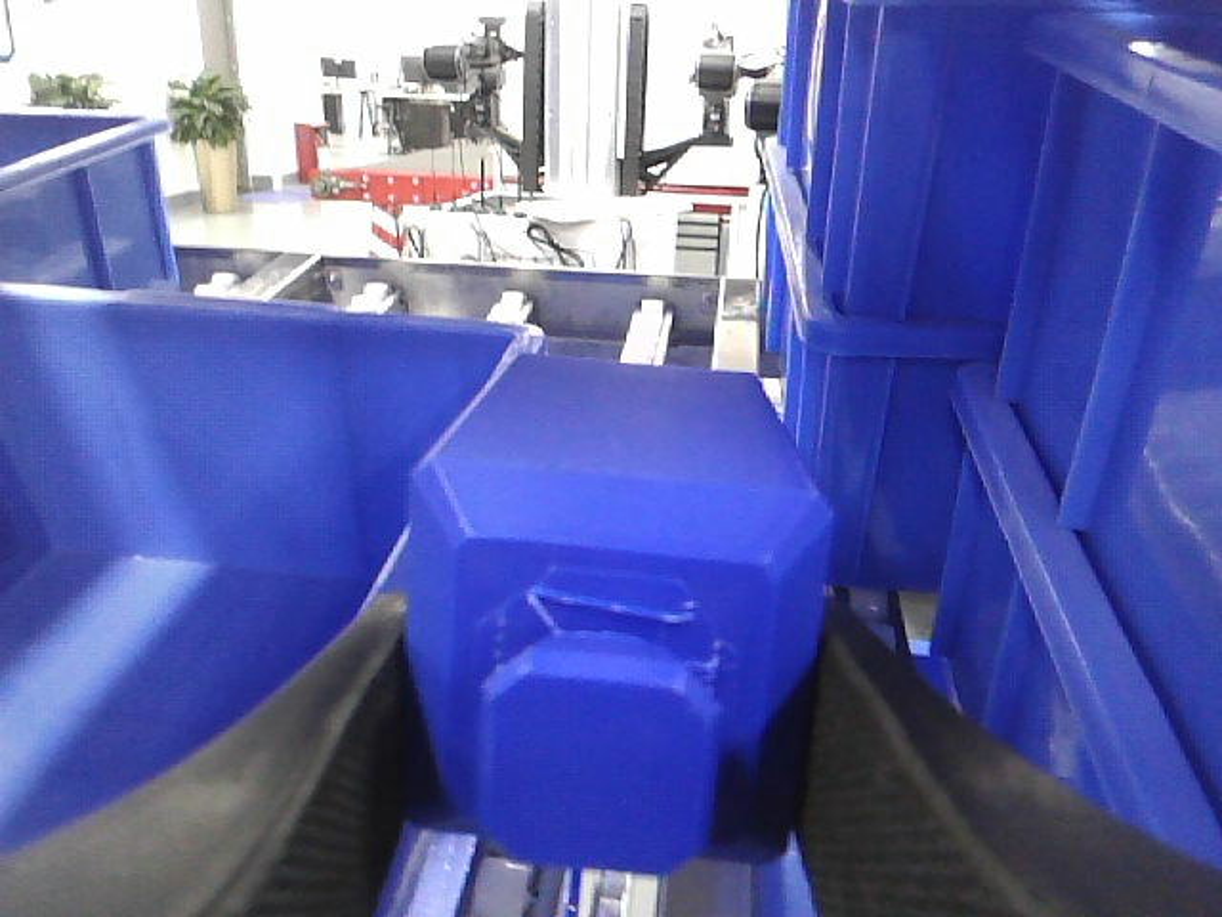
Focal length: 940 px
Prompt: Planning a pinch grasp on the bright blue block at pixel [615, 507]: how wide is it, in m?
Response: Around 0.044 meters across.

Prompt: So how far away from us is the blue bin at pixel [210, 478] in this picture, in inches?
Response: Estimated at 21.2 inches.

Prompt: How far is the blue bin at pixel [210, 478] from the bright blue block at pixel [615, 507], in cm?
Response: Roughly 49.9 centimeters in a straight line.

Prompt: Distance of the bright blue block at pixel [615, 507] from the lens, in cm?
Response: It's about 9.6 centimeters away.

